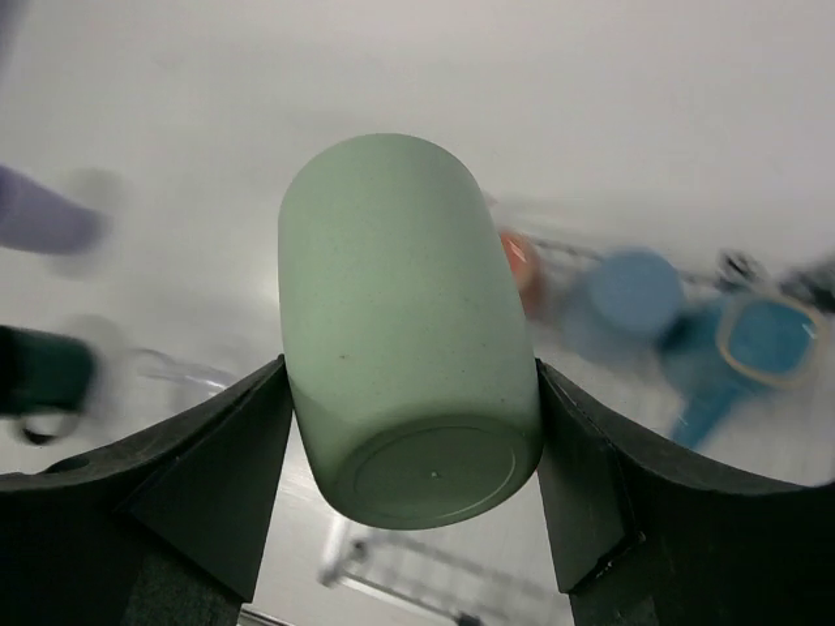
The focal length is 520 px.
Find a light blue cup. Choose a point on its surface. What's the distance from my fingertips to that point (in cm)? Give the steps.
Where the fingertips would meet: at (409, 373), depth ≈ 14.9 cm
Light blue cup: at (746, 344), depth ≈ 29.1 cm
Forward = object depth - fingertip depth = 29.1 - 14.9 = 14.2 cm
Right of the fingertips ≈ 18.8 cm
Down from the fingertips ≈ 0.2 cm
Distance = √(forward² + right² + down²) = √(14.2² + 18.8² + 0.2²) = 23.6 cm
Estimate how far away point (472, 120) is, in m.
0.509
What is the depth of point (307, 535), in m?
0.469
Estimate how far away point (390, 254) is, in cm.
12.1
